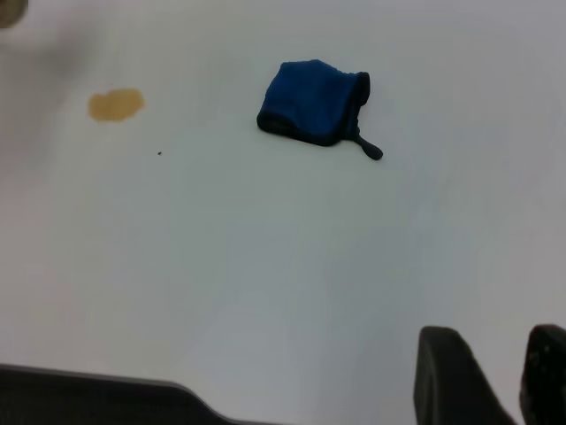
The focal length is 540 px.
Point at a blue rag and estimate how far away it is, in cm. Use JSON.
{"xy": [313, 102], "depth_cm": 62.4}
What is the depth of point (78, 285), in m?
0.511
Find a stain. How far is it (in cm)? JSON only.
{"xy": [118, 105], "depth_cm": 63.7}
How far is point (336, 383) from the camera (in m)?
0.459
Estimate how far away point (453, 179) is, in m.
0.578
